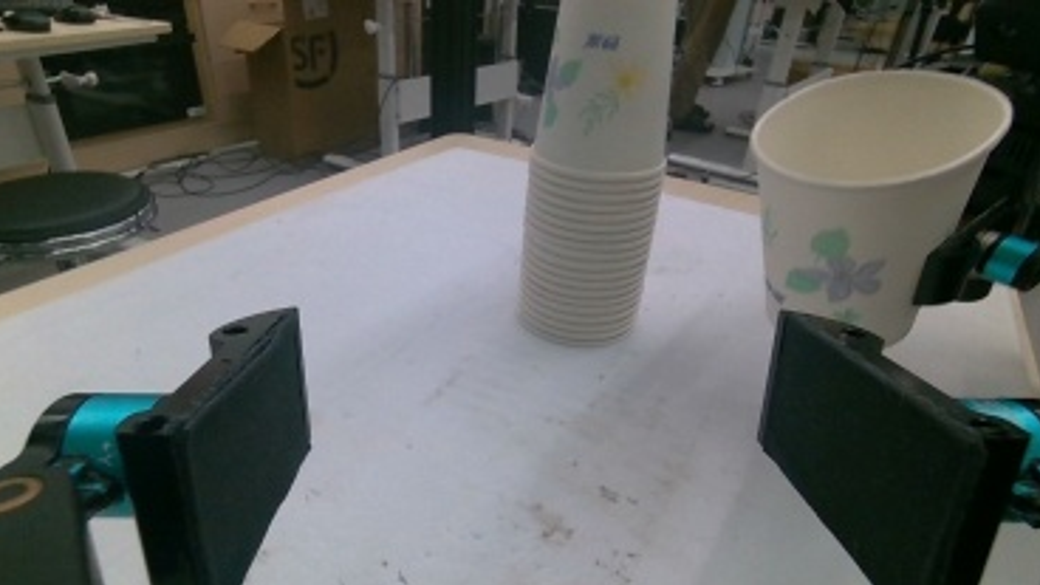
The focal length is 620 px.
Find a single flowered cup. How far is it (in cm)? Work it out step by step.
Position in the image: (871, 199)
Edge pixels: (753, 138), (951, 234)
Size in pixels = √((951 - 753)² + (234 - 138)²) = 220 px
Real size ≈ 6.9 cm
Depth = focal length × real size / size in pixels = 620 × 6.9 / 220 = 19.4 cm
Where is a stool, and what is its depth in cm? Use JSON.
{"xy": [43, 213], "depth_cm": 100.9}
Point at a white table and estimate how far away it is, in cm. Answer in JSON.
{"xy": [447, 425], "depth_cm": 29.1}
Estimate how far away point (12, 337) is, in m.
0.34
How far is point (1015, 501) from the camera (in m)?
0.07
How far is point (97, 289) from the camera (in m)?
0.39
